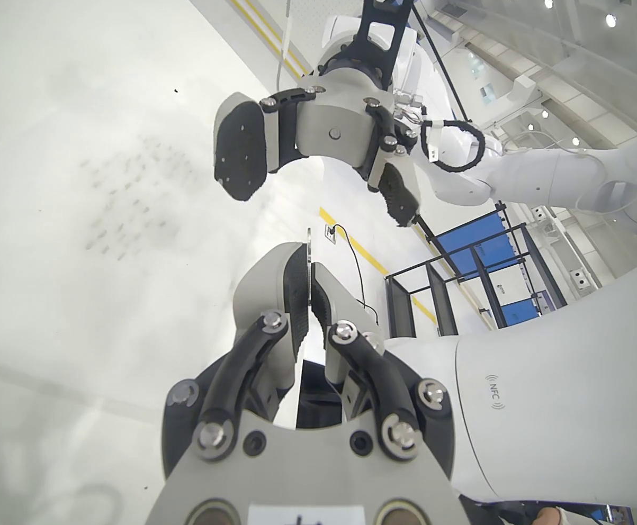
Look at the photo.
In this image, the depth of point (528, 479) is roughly 0.251 m.
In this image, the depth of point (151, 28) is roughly 0.303 m.
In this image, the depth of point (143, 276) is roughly 0.198 m.
